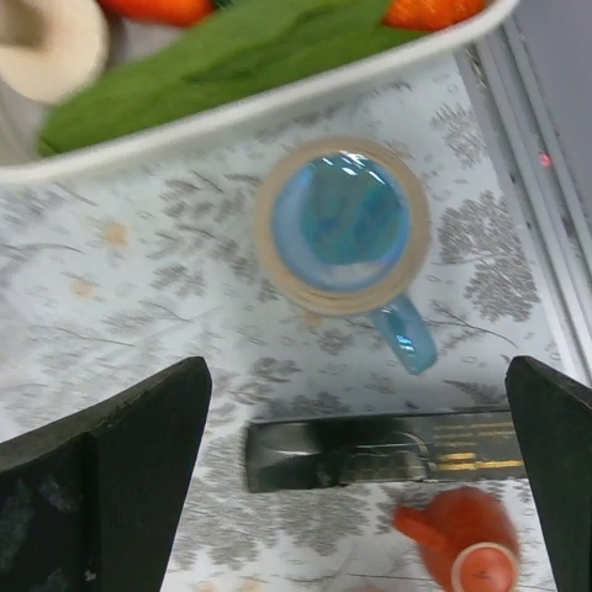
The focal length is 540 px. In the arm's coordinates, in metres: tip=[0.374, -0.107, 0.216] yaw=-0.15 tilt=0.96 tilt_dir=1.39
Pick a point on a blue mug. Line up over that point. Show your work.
Blue mug: pixel (341, 228)
Where the gripper would land: (349, 356)
Error right in the image ≈ -0.005 m
Error up in the image ≈ 0.060 m
Image right, in the arm's axes = (cos(yaw), sin(yaw)) = (cos(-0.15), sin(-0.15)) = (0.989, -0.149)
Image up, in the arm's axes = (-sin(yaw), cos(yaw)) = (0.149, 0.989)
Move = error right × image right + error up × image up = -0.005 × (0.989, -0.149) + 0.060 × (0.149, 0.989) = (0.004, 0.060) m
New position = tip + move = (0.374, -0.107) + (0.004, 0.060) = (0.378, -0.047) m
Distance to move = √(0.004² + 0.060²) = 0.060 m
Lined up before moving (within 0.02 m)? 0.060 ≥ 0.02, so no
